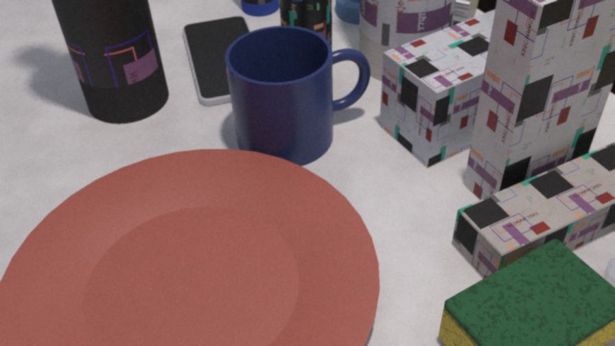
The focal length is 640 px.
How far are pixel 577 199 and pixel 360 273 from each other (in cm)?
16.0

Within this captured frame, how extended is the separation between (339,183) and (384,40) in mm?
153

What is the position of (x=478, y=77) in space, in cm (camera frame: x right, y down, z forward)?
(13.0, -7.3, 48.6)

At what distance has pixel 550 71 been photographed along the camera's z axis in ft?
1.33

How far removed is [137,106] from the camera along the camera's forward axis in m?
0.57

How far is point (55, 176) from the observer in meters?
0.53

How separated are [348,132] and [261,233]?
0.14 meters

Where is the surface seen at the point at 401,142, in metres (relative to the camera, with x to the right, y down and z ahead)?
(0.080, -0.026, 0.542)

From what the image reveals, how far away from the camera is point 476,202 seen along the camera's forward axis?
0.44 m

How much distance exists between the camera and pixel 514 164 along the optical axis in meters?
0.45

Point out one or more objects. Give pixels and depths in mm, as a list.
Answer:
- mug [289, 106]: 484 mm

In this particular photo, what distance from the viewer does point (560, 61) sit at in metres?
0.41

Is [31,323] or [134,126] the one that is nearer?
[31,323]

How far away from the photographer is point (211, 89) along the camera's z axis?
1.966ft

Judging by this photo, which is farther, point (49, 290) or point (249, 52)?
point (249, 52)

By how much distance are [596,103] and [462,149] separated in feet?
0.37

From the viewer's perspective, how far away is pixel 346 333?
0.40m

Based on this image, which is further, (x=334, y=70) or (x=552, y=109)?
(x=334, y=70)
